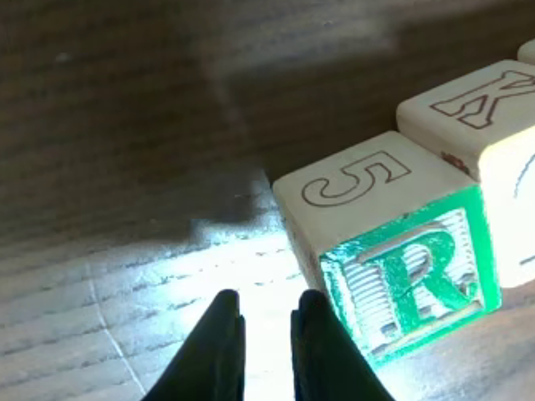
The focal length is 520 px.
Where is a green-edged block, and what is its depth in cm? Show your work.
Pixel: (443, 230)
Edges: (339, 314), (489, 245)
Size in pixels = √((489 - 339)² + (314 - 245)²) = 165 px
True size ≈ 2.8 cm
Distance = focal length · true size / size in pixels = 520 · 2.8 / 165 = 8.8 cm
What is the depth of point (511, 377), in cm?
14.5
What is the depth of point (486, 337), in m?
0.138
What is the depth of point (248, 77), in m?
0.102
